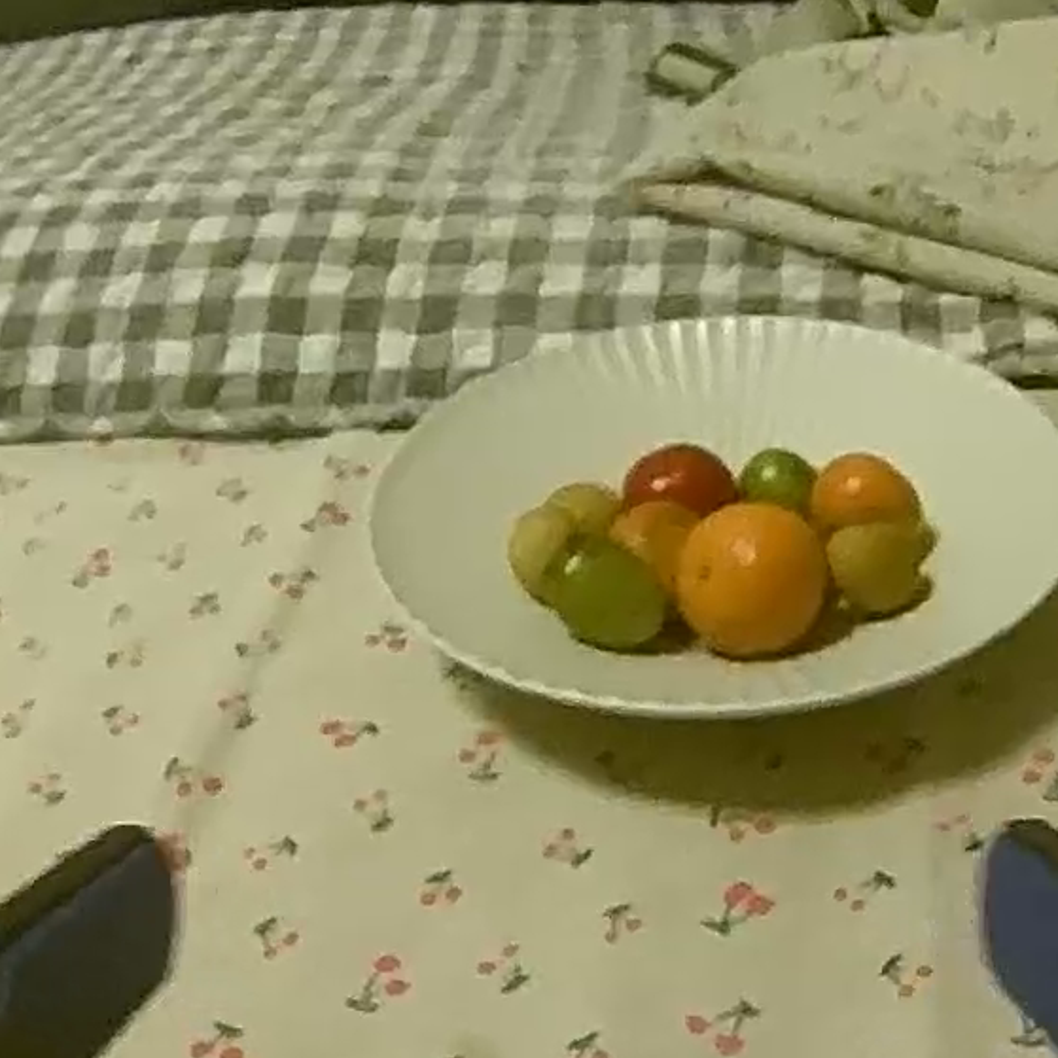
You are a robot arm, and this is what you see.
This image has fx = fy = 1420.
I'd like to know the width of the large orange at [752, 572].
4.0 cm.
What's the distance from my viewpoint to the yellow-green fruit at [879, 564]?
38.1 cm.
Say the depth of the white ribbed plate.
48.6 cm.
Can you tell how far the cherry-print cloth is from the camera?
32.1 cm.
